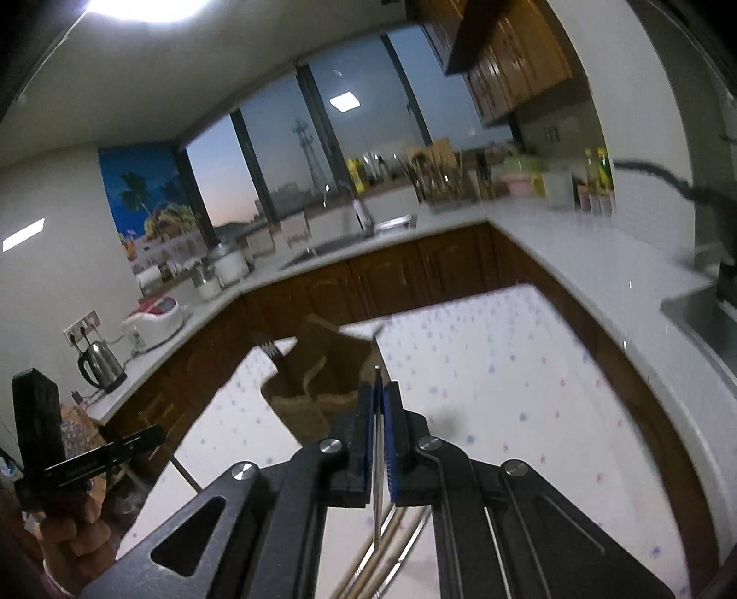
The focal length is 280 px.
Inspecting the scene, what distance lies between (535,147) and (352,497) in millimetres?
1946

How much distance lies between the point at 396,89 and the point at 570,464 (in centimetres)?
214.5

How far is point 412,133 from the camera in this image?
5.352 ft

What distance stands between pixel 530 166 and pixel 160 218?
8.436 ft

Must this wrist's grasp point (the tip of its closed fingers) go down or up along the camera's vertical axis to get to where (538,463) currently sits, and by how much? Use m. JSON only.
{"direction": "down", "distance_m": 0.125}

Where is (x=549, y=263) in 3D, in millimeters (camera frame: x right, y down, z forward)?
(388, -117, 538)

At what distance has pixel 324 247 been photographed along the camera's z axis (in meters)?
1.74

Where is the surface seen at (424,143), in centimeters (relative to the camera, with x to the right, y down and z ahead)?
(33.2, -117.7, 165.0)

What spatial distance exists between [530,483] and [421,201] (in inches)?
64.13

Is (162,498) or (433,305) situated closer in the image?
(162,498)

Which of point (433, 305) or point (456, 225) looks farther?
point (433, 305)

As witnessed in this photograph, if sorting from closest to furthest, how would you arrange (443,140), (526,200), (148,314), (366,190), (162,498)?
(162,498) < (148,314) < (526,200) < (443,140) < (366,190)

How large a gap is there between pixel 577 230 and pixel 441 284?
76.5 cm

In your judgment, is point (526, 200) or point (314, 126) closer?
point (526, 200)

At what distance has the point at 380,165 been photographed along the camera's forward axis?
1.66 meters

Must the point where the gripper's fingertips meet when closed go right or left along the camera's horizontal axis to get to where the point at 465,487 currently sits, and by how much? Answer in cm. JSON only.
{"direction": "right", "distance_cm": 2.0}

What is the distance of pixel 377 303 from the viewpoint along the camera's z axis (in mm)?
1464

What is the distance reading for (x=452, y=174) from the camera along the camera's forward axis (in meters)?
1.40

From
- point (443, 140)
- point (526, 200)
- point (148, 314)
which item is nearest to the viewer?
point (148, 314)

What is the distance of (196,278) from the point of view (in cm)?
155.2

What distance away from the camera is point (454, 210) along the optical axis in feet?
4.76

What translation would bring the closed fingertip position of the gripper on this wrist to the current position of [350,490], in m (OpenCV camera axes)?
(-0.007, 0.008, -0.066)

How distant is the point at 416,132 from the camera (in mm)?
1625

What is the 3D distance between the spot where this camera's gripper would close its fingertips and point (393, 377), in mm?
356

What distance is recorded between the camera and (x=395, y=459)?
0.07 meters

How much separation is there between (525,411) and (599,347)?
8.27 inches

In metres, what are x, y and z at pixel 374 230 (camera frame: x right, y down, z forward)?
(-0.005, -0.515, 1.652)
